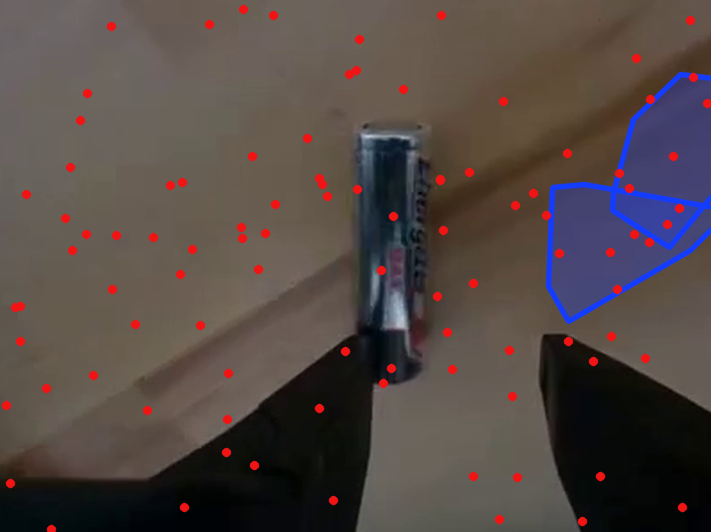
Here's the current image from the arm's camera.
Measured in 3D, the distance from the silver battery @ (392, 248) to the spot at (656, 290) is 52 millimetres.
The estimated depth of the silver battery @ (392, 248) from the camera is 102 millimetres.
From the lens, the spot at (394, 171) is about 98 millimetres away.
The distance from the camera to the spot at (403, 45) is 99 millimetres.
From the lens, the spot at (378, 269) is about 104 millimetres away.
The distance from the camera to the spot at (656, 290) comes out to 107 millimetres.
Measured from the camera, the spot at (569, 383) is 87 millimetres away.
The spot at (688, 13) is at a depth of 88 millimetres.
